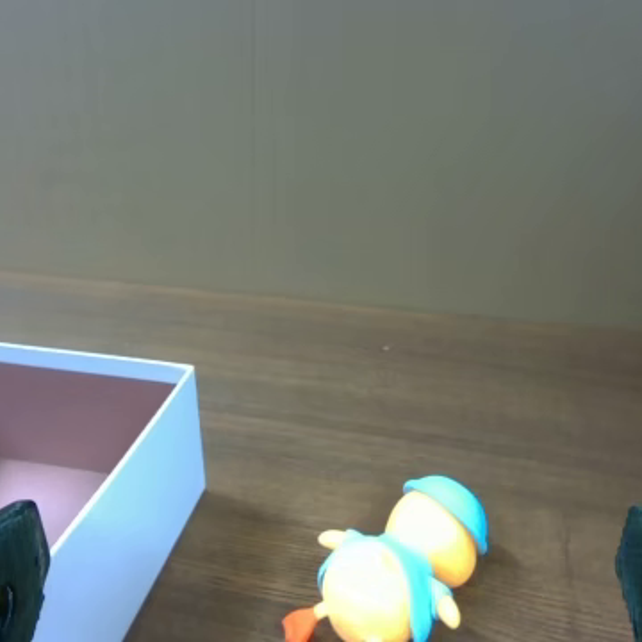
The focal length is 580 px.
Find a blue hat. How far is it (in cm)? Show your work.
Location: (436, 487)
Opposite edges: (421, 478), (488, 532)
Size in the image = sqrt((488 - 421)^2 + (532 - 478)^2) = 86 px
Actual size: about 4.3 cm
Distance = focal length * actual size / size in the image = 580 * 4.3 / 86 = 29.0 cm
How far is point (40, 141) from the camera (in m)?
0.634
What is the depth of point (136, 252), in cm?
67.0
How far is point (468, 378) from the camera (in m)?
0.507
